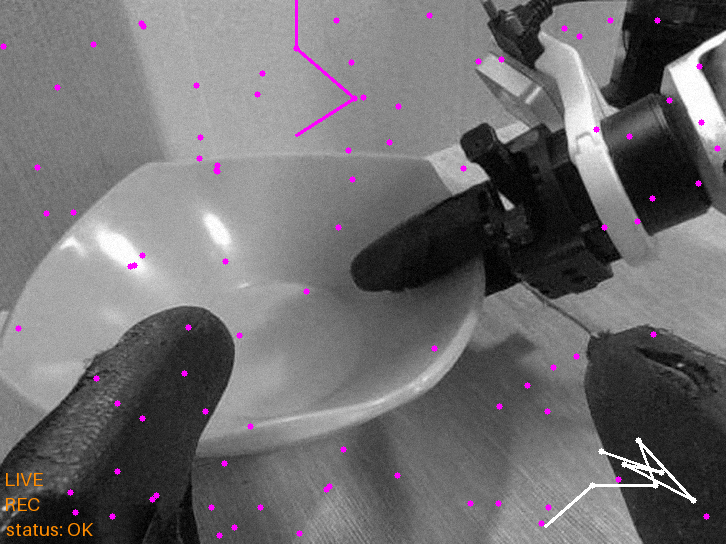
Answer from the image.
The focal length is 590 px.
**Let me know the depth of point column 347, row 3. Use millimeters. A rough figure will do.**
Roughly 338 millimeters.

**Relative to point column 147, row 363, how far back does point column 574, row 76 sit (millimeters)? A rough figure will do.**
Roughly 138 millimeters.

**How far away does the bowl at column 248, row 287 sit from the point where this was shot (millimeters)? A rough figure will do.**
Roughly 311 millimeters.

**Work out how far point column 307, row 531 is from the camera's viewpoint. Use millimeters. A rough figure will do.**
Roughly 206 millimeters.

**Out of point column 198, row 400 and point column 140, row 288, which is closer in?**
Point column 198, row 400.

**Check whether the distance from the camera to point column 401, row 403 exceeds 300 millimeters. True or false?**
False.

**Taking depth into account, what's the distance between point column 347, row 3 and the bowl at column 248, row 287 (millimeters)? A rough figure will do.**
Roughly 170 millimeters.

